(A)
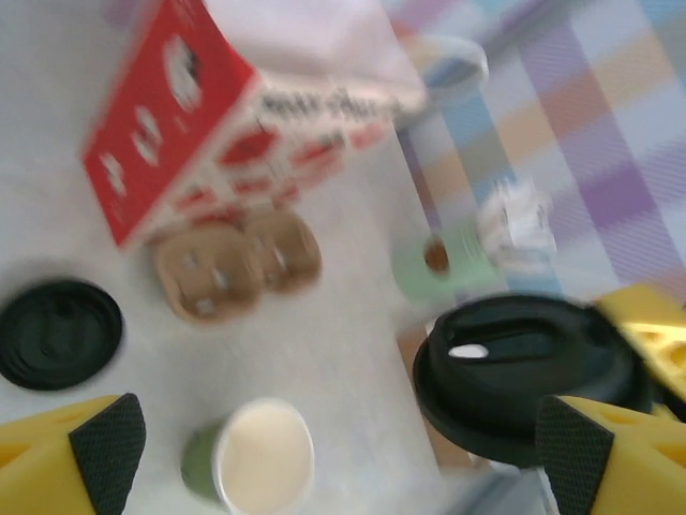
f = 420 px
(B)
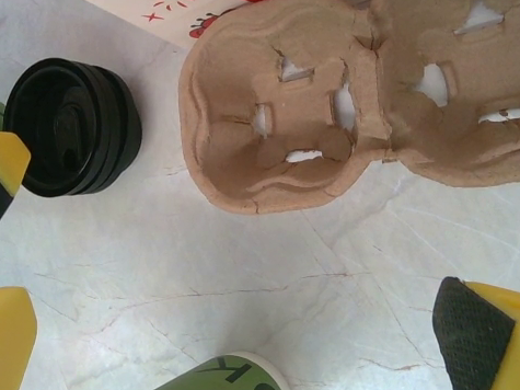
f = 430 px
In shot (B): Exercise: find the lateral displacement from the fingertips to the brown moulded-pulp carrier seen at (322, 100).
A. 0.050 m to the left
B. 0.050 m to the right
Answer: B
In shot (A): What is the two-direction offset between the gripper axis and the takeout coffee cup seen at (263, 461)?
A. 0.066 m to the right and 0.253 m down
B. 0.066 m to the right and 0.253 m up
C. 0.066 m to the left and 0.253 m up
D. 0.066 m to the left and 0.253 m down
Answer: D
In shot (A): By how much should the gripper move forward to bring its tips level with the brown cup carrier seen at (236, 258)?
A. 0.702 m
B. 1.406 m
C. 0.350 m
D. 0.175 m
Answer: C
